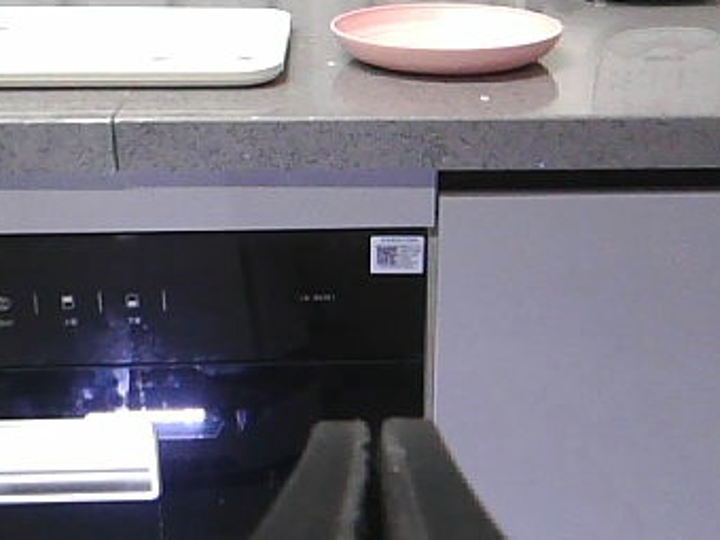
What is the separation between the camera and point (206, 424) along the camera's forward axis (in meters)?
0.83

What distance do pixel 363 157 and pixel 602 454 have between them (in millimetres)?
320

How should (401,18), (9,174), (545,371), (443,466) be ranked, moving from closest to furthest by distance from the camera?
(443,466), (9,174), (545,371), (401,18)

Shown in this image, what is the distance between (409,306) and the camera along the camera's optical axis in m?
0.80

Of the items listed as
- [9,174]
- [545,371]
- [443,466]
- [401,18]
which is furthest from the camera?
[401,18]

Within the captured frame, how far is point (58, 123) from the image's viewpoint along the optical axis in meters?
0.71

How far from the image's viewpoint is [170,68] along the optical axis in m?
0.80

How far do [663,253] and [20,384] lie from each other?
0.50 metres

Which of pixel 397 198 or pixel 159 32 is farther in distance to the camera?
pixel 159 32

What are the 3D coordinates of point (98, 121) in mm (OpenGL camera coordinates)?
(-178, 102, -716)

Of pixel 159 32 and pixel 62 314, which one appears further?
pixel 159 32

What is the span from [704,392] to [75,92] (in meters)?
0.54

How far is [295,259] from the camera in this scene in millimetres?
778

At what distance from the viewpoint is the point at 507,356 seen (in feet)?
2.65

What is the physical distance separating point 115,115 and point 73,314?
0.16m

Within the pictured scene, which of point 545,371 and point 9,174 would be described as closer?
point 9,174

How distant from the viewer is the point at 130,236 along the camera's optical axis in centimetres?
76.6

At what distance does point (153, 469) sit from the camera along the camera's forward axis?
0.85 m

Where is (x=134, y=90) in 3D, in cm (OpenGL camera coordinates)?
(-17.0, 13.6, -78.9)

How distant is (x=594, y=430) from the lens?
2.746 ft

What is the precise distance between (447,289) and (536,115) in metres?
0.15

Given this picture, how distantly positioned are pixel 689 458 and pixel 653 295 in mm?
154

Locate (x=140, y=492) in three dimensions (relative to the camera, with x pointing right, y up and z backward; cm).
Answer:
(-17.6, -17.9, -85.6)
